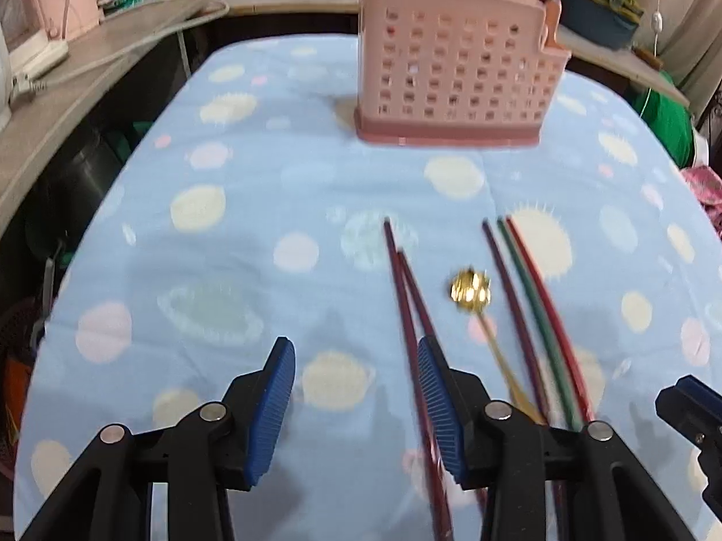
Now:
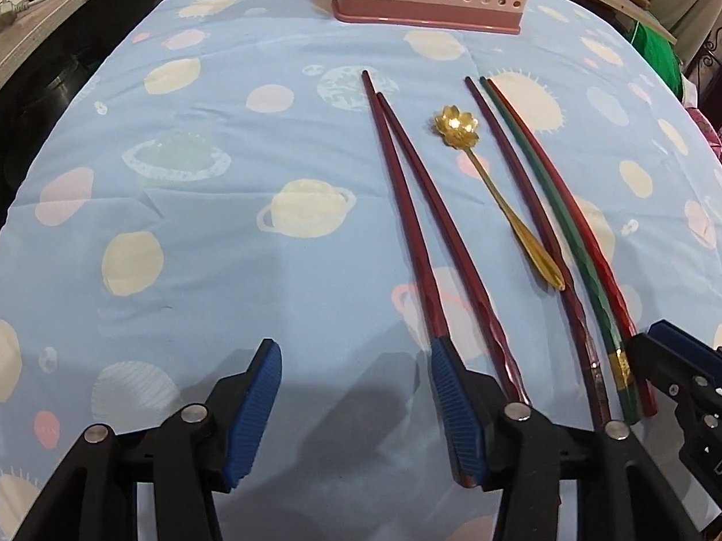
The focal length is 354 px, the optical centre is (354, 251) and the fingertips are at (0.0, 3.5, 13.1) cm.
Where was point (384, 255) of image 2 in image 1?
[397, 423]
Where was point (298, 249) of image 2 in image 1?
[326, 418]
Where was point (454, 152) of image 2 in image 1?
[466, 318]
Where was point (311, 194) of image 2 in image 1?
[337, 368]
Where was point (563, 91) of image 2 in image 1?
[575, 220]
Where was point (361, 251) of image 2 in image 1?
[379, 422]
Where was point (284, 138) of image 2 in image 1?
[311, 303]
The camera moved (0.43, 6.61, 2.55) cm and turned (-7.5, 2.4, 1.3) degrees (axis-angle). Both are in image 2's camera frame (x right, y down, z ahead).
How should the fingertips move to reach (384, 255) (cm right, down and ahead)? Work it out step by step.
In image 1: (397, 423)
Lens distortion: too large to triangulate
Depth ≈ 15.4 cm
Right of the camera = (x - centre x) * depth / focal length = (384 - 354) * 15.4 / 354 = 1.3 cm
Down from the camera = (y - centre y) * depth / focal length = (255 - 251) * 15.4 / 354 = 0.2 cm
Offset = (right, down, depth) - fingertips = (1.3, 0.2, 15.4) - (0.0, 3.5, 13.1) = (1.3, -3.3, 2.3) cm
If I closed now, would that point be between the fingertips? no
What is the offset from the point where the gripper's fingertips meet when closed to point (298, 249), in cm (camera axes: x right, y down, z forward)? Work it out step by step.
In image 1: (326, 418)
Lens distortion: too large to triangulate
Depth ≈ 15.3 cm
Right of the camera = (x - centre x) * depth / focal length = (298 - 354) * 15.3 / 354 = -2.4 cm
Down from the camera = (y - centre y) * depth / focal length = (249 - 251) * 15.3 / 354 = -0.1 cm
Offset = (right, down, depth) - fingertips = (-2.4, -0.1, 15.3) - (0.0, 3.5, 13.1) = (-2.4, -3.6, 2.2) cm
If I closed now, would that point be between the fingertips? no
